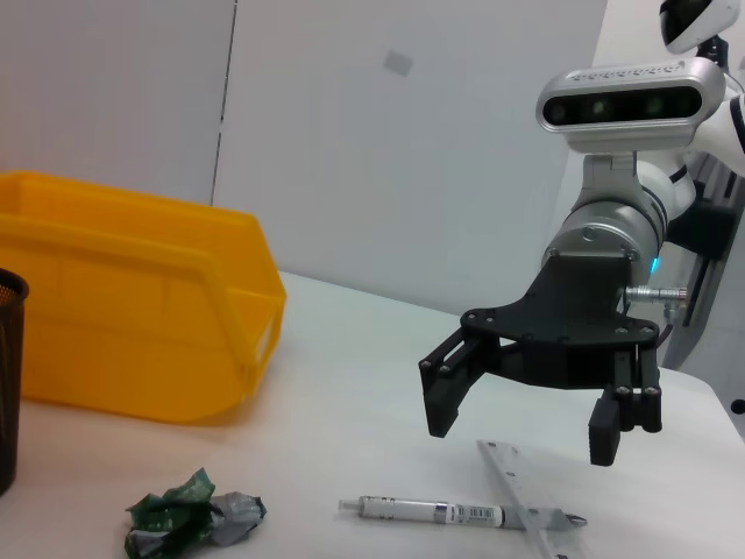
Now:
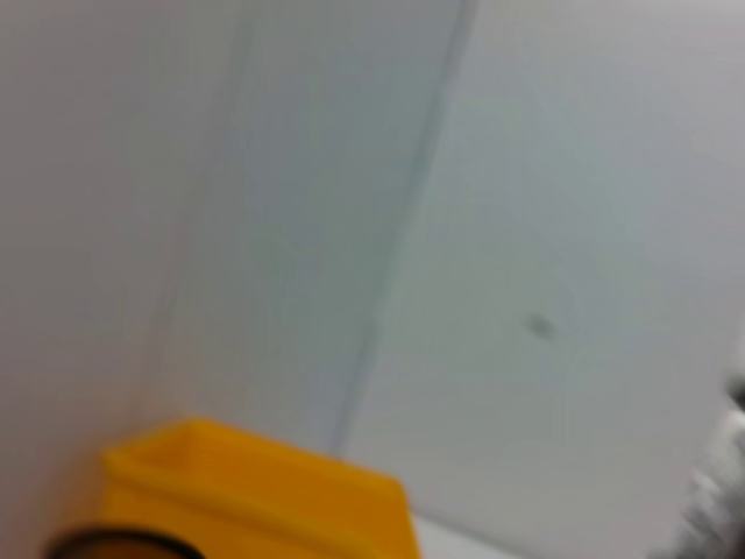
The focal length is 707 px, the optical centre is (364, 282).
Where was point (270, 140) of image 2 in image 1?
out of view
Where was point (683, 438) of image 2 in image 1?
[522, 152]
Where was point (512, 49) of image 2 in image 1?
out of view
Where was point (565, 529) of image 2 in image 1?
[416, 252]
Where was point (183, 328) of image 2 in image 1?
out of view
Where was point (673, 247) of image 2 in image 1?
out of view
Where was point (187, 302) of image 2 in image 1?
out of view
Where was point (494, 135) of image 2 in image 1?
out of view
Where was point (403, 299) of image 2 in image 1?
[239, 36]
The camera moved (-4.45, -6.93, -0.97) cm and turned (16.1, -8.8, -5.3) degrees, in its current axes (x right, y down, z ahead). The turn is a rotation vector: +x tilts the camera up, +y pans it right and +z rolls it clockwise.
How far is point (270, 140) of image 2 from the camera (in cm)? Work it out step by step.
In image 1: out of view, so can't triangulate
Depth by eye ≈ 57.2 cm
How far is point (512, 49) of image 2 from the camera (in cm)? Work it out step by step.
In image 1: out of view, so can't triangulate
Depth by eye ≈ 85.8 cm
